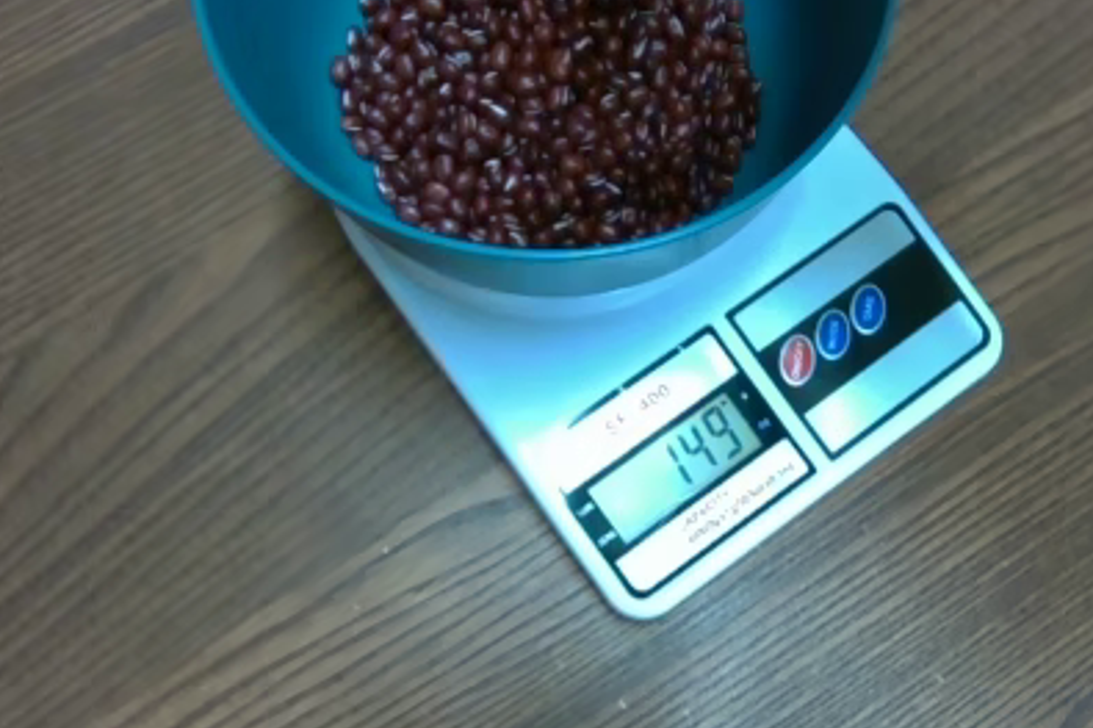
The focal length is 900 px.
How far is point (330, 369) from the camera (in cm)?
29.3
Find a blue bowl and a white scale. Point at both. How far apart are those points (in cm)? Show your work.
Blue bowl: at (275, 20), depth: about 23.4 cm
White scale: at (687, 397), depth: about 27.3 cm
Difference in the image plane: about 14.6 cm
Depth difference = 27.3 - 23.4 = 3.9 cm
Straight-line distance = sqrt(difference in the image plane^2 + depth difference^2) = sqrt(14.6^2 + 3.9^2) = 15.1 cm
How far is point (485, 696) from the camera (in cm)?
27.3
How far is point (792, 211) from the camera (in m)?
0.283
